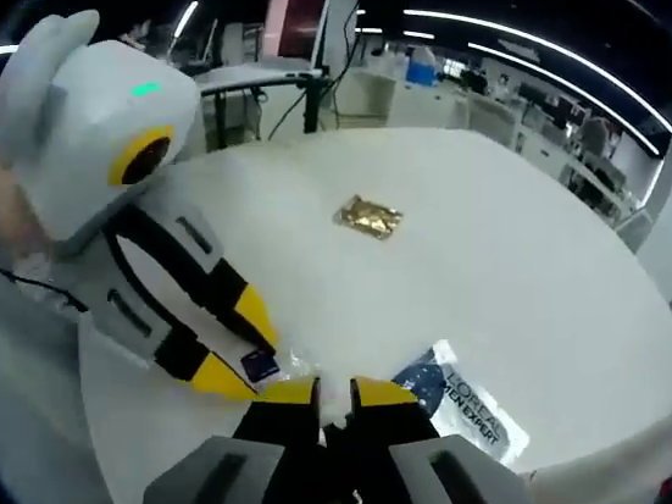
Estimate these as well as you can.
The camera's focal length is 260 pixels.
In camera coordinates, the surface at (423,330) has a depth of 19 cm.
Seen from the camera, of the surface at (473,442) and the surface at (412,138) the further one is the surface at (412,138).
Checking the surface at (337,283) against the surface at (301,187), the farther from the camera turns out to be the surface at (301,187).
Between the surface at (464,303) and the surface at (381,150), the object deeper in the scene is the surface at (381,150).
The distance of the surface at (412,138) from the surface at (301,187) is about 38 cm.
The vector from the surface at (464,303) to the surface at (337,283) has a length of 12 cm.
